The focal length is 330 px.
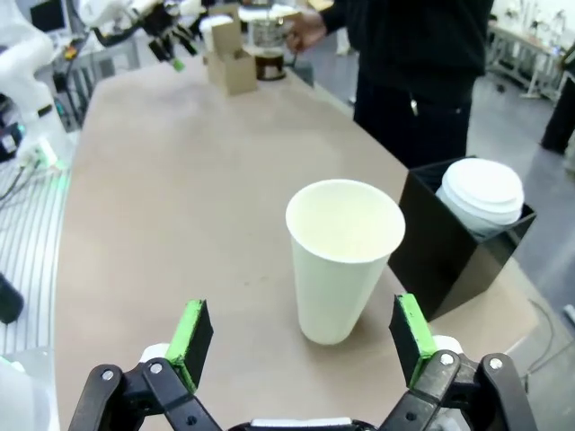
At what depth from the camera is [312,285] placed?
245mm

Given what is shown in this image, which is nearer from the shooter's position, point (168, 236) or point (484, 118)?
point (168, 236)

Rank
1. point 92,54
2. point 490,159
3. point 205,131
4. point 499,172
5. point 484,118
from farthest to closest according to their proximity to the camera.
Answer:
1. point 484,118
2. point 490,159
3. point 92,54
4. point 205,131
5. point 499,172

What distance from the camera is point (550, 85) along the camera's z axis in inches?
131.48

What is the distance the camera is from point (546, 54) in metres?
2.77

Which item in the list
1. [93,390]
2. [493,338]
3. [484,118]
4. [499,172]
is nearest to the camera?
[93,390]

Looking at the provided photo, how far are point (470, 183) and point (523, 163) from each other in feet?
8.55

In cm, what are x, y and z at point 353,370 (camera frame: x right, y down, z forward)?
(6.8, 15.0, 31.0)

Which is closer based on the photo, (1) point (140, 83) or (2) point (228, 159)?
(2) point (228, 159)

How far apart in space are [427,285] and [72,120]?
2.65 metres

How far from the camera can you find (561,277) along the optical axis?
1.37 meters

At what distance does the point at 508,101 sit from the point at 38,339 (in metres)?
4.46

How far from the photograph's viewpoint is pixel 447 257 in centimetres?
28.9

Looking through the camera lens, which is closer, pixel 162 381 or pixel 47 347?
pixel 162 381

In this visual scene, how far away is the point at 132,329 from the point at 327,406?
232 mm

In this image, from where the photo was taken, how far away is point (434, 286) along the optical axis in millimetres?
320

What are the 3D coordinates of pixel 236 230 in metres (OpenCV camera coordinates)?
(-0.070, 0.009, 0.449)

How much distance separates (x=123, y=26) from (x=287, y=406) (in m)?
0.80

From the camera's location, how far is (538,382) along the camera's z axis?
1022 mm

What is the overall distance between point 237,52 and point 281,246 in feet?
2.06

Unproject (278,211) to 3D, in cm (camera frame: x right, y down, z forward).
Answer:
(-1.3, -1.8, 47.7)

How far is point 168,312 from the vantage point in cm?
35.6

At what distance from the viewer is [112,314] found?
0.35m
